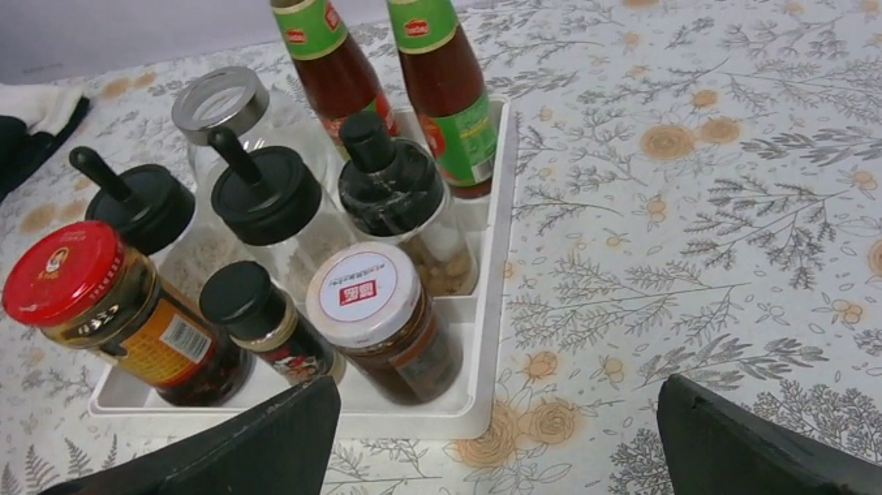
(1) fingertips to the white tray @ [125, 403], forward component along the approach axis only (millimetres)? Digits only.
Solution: 125
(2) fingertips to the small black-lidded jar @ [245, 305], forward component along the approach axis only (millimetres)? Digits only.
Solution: 113
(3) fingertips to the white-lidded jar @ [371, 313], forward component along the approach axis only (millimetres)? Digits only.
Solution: 104
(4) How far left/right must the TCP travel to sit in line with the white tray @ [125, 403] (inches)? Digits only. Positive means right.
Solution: -10.3
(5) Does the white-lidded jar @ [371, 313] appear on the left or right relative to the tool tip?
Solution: left
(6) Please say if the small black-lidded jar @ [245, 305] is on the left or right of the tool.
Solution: left
